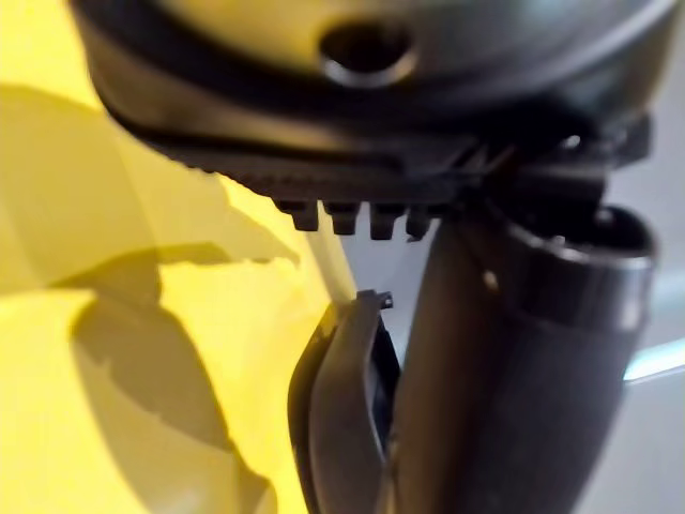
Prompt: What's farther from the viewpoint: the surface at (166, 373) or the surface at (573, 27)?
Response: surface at (166, 373)

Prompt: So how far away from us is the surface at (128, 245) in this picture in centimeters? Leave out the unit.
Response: 9.9

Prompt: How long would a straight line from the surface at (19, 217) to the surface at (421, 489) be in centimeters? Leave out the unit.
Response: 10.6

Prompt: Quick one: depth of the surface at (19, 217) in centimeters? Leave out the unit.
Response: 7.1

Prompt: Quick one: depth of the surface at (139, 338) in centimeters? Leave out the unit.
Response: 9.1

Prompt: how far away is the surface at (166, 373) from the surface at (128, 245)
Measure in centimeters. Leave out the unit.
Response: 4.1

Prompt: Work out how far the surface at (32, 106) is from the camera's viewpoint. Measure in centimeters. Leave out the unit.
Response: 8.2

